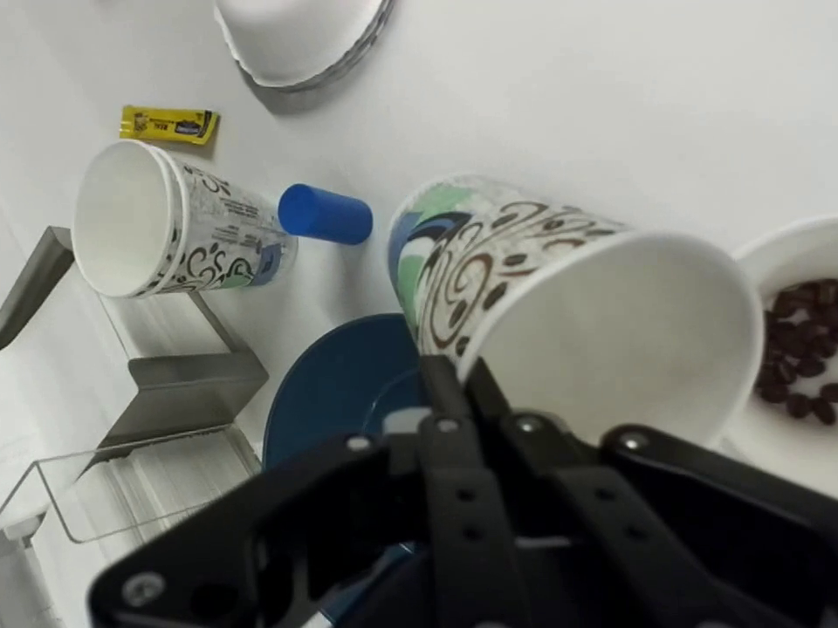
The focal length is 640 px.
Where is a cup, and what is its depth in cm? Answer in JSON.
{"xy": [175, 232], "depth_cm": 33.9}
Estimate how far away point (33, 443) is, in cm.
45.5
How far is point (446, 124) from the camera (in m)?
0.39
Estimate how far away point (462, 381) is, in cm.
15.2
